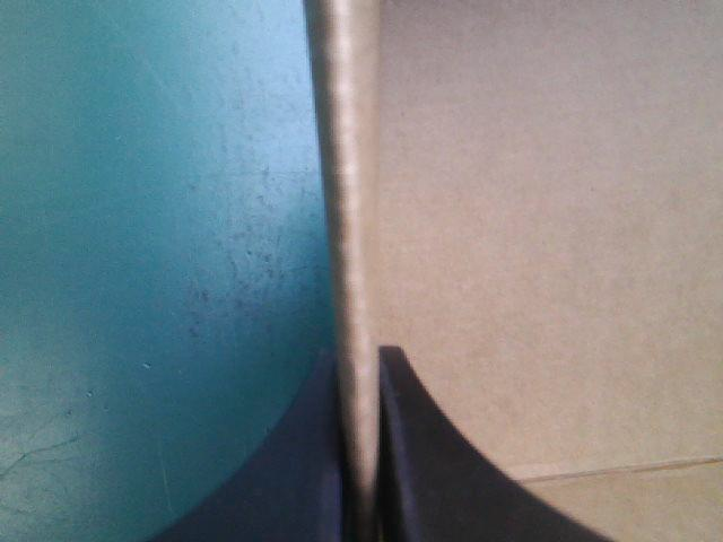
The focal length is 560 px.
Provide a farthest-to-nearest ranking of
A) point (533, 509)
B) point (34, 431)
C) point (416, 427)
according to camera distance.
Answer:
point (34, 431) → point (416, 427) → point (533, 509)

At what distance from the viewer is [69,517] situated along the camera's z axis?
0.895 ft

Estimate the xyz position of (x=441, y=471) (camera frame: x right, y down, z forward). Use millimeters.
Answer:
(11, 29, 72)

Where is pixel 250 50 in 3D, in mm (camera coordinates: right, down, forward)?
(-60, -108, 313)

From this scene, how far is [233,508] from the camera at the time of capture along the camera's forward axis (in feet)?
0.213

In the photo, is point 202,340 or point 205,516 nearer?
point 205,516

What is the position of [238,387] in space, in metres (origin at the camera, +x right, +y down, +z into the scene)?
(-0.061, 0.075, 0.290)

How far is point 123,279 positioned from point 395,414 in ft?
0.779

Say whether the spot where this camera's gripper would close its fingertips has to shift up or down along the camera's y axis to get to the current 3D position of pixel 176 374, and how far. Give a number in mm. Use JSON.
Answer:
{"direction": "down", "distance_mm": 36}

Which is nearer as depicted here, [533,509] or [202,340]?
[533,509]

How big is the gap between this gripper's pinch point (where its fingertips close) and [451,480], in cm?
5.1

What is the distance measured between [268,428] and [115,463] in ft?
0.247

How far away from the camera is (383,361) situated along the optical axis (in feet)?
0.360

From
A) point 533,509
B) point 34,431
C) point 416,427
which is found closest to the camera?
point 533,509

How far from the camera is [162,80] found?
30.5 centimetres

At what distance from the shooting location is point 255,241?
0.300 meters

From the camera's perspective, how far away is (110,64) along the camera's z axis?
30.3 cm

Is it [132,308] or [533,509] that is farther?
[132,308]

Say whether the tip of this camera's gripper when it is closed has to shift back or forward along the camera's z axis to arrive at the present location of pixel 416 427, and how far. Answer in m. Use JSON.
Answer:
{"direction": "back", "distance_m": 0.036}

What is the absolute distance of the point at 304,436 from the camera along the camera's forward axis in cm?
8.2

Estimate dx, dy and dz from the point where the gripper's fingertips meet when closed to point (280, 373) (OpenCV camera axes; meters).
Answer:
(-0.042, 0.037, 0.173)

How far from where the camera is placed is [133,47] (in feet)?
1.002

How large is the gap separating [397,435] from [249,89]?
0.857 feet

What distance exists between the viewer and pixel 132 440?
281 millimetres

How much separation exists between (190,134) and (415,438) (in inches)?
10.14

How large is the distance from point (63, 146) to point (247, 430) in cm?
17.6

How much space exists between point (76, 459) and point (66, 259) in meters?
0.099
